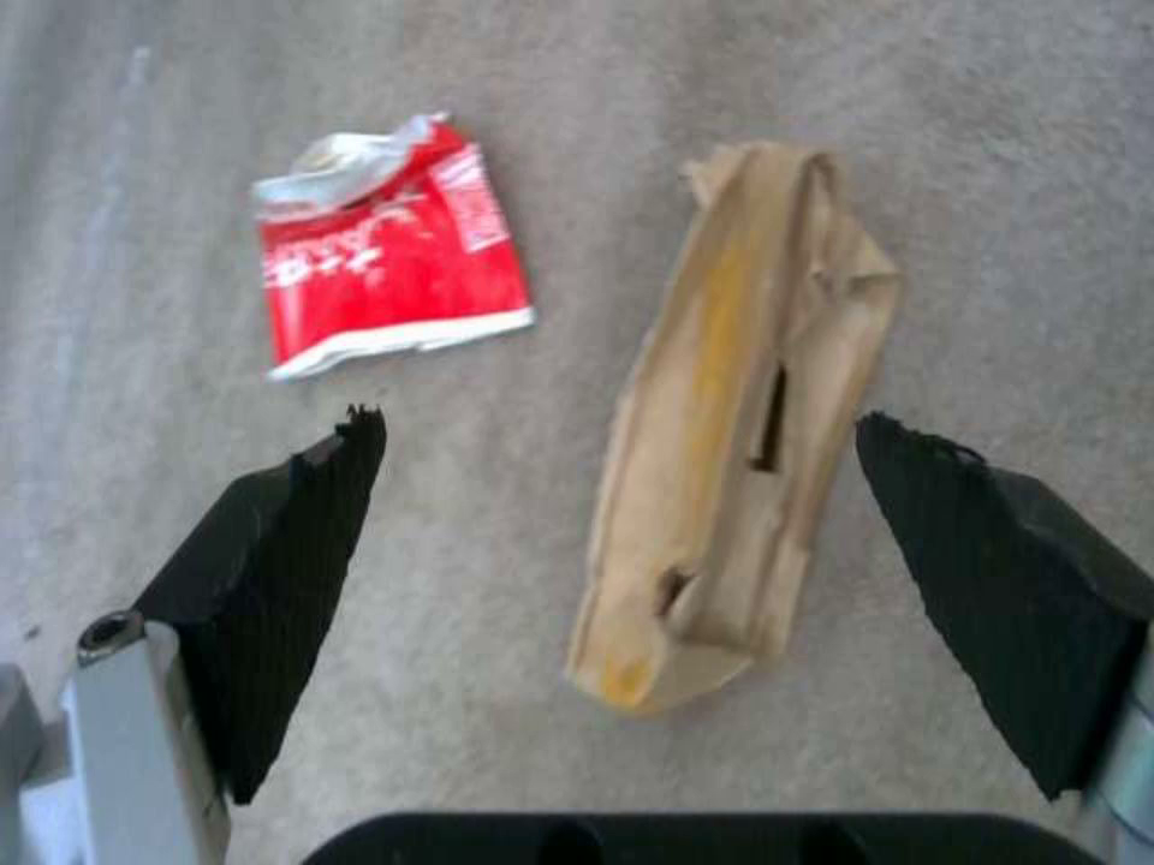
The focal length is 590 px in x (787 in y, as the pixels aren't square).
(1) Looking at the brown paper scrap at [723, 419], how wide is it in centimetres?
Solution: 9.9 cm
(2) Say the depth of the red-and-white packet at [384, 267]. Use centimetres.
Solution: 32.0 cm
(3) What distance is there between the brown paper scrap at [723, 419] and the red-and-white packet at [384, 267] in centimetres?
Solution: 20.3 cm
(4) What's the depth to the brown paper scrap at [723, 419] in centimetres?
Solution: 21.2 cm
